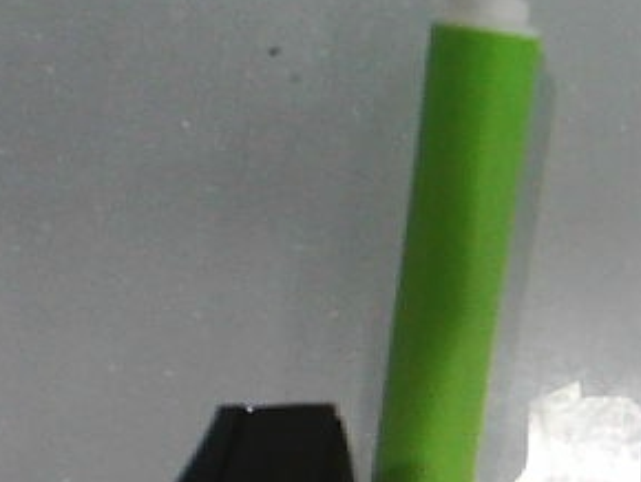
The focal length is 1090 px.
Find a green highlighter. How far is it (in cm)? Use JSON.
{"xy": [482, 65], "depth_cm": 14.7}
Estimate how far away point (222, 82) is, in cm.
16.2
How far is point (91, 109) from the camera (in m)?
0.162
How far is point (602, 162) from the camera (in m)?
0.165
